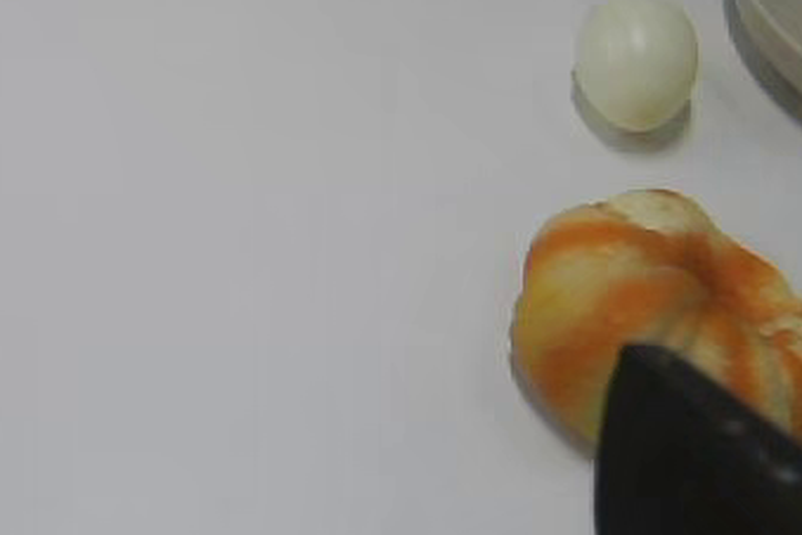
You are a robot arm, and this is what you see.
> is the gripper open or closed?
can't tell, since only one black fingertip is in view.
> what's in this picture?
a plain white surface with an orange and cream bread-like item, a pale egg-shaped object above it, part of a rounded object in the top right corner, and a black gripper tip at the bottom right.
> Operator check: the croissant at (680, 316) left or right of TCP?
Right, no doubt.
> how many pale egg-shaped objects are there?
just one
